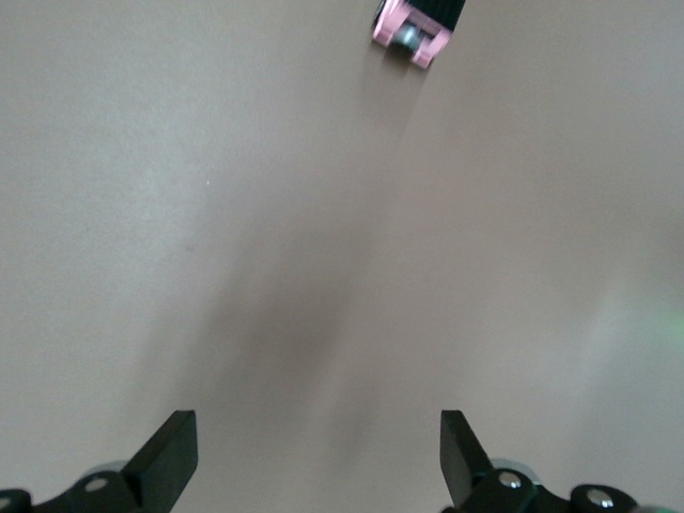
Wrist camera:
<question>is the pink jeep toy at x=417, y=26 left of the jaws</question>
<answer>No</answer>
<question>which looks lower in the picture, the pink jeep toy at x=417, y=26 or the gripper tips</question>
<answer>The gripper tips</answer>
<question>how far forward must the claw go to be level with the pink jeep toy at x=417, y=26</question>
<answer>About 146 millimeters</answer>
